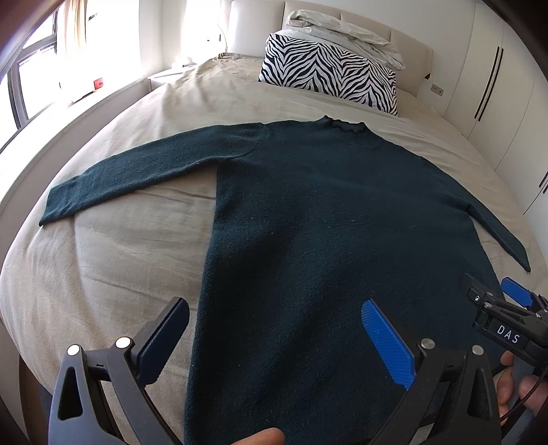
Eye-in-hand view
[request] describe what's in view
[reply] A dark blue-green long-sleeved top is spread out on a bed with a beige sheet, with a black-and-white striped pillow at the head end. There's a window on the left and pale cabinets on the right. Black gripper parts with blue pads show along the bottom, and part of a hand is visible at the lower right.
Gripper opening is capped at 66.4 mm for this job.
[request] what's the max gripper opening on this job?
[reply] The gripper opening is capped at 66.4 mm.
[request] How far would I have to move to get from the beige bed @ (113, 260) to point (113, 138) in a straight line?
[reply] 33 cm.
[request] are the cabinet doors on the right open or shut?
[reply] They look shut.
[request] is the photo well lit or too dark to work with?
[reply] It's well lit, with bright daylight coming in from the window on the left.
[request] what is distance of point (453, 225) to the camera
[reply] 28 cm.
[request] Which sits in front relative to the camera, the zebra-print pillow @ (329, 71) or the beige bed @ (113, 260)?
[reply] The beige bed.
